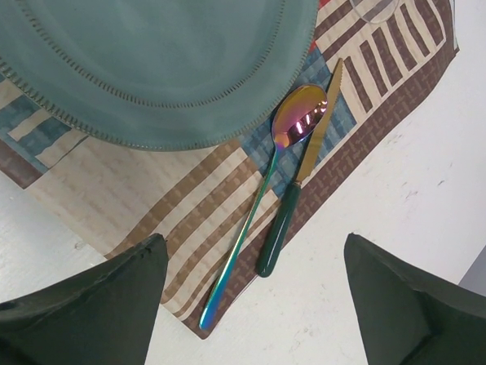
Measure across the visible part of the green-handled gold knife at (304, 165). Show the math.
Real size ≈ 18.9 cm
Edge pixels: (261, 276), (342, 72)
Apparent size = √((342 - 261)² + (276 - 72)²) = 219 px
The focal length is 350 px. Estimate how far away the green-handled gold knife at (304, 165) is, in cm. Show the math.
Distance from the camera = focal length × real size / apparent size = 350 × 18.9 / 219 = 30.2 cm
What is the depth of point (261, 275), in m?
0.30
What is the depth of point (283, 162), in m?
0.29
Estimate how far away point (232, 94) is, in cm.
24.3
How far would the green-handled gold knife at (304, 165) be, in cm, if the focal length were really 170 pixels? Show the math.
Distance from the camera = focal length × real size / apparent size = 170 × 18.9 / 219 = 14.7 cm
